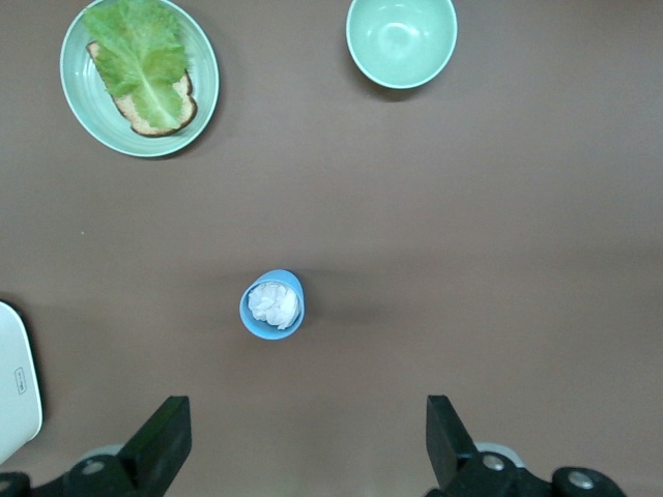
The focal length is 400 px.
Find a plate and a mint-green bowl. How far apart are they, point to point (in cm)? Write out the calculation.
Plate: pixel (95, 111), depth ~ 53.2 cm
Mint-green bowl: pixel (401, 40), depth ~ 52.5 cm
Gap in the image plane ~ 41.7 cm
Depth gap = 53.2 - 52.5 = 0.7 cm
Distance = sqrt(gap in the image plane**2 + depth gap**2) = sqrt(41.7**2 + 0.7**2) = 41.7 cm
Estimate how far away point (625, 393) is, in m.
0.646
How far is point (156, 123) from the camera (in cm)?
52.6
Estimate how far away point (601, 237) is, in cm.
59.4
